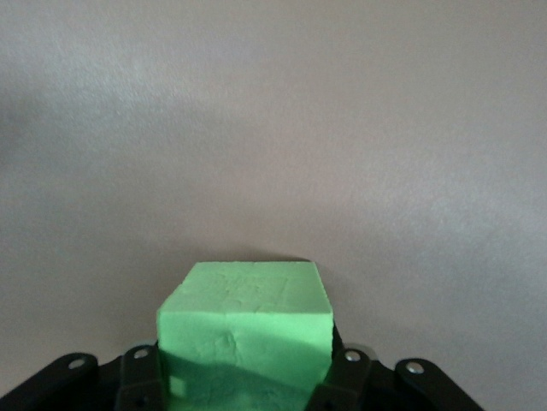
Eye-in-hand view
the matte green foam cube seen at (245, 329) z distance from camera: 107 mm.
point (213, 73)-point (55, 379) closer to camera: Point (55, 379).
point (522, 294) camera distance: 169 mm.
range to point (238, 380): 109 mm.
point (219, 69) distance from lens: 158 mm.
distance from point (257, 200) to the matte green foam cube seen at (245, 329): 72 mm.
